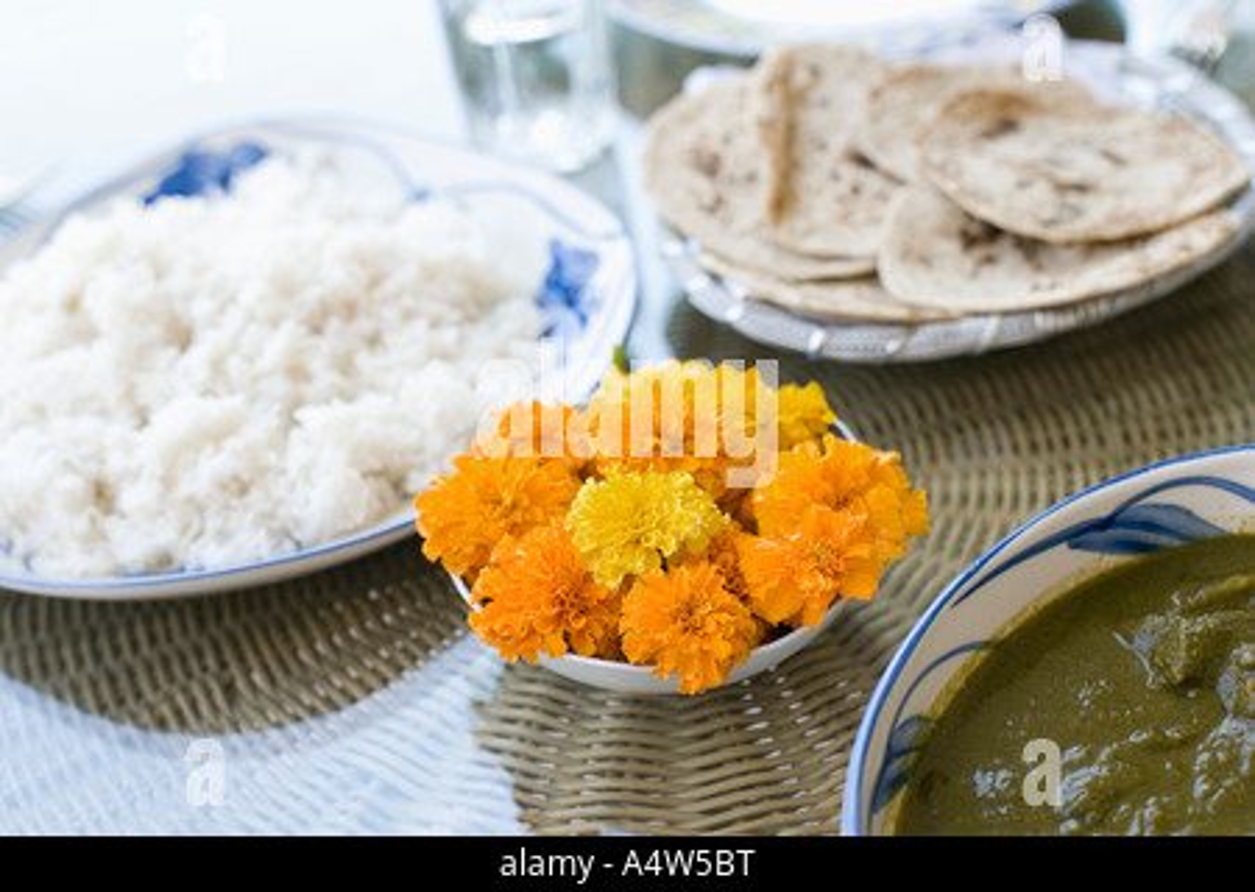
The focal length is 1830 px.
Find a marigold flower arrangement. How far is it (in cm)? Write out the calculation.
Position in the image: (667, 519)
Endpoints: (422, 536), (924, 497)
Apparent size = sqrt((924 - 422)^2 + (536 - 497)^2) = 504 px
True size ≈ 15.2 cm
Distance = focal length * true size / apparent size = 1830 * 15.2 / 504 = 55.2 cm
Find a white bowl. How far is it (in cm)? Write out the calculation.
Position in the image: (670, 684)
Endpoints: (467, 600), (829, 623)
Apparent size = sqrt((829 - 467)^2 + (623 - 600)^2) = 363 px
True size ≈ 11.3 cm
Distance = focal length * true size / apparent size = 1830 * 11.3 / 363 = 57.0 cm
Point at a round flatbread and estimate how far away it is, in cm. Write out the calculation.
Position in the image: (1022, 263)
Endpoints: (882, 260), (1231, 238)
Apparent size = sqrt((1231 - 882)^2 + (260 - 238)^2) = 350 px
True size ≈ 13.2 cm
Distance = focal length * true size / apparent size = 1830 * 13.2 / 350 = 69.0 cm
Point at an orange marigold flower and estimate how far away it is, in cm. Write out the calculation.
Position in the image: (489, 505)
Endpoints: (425, 536), (573, 469)
Apparent size = sqrt((573 - 425)^2 + (536 - 469)^2) = 162 px
True size ≈ 5.0 cm
Distance = focal length * true size / apparent size = 1830 * 5.0 / 162 = 56.5 cm
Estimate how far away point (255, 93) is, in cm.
102.0
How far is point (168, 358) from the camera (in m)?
0.718
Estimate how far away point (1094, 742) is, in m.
0.514
